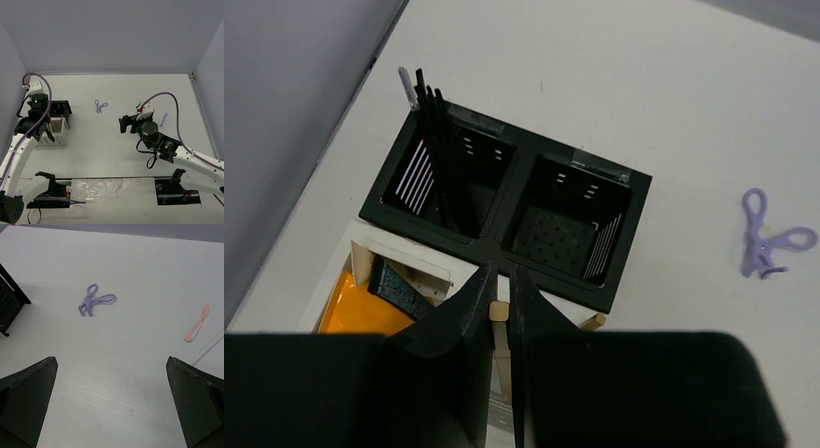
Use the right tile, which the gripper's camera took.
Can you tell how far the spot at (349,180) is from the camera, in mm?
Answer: 392
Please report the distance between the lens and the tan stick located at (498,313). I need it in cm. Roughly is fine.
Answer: 11
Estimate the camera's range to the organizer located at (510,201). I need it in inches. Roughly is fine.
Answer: 10
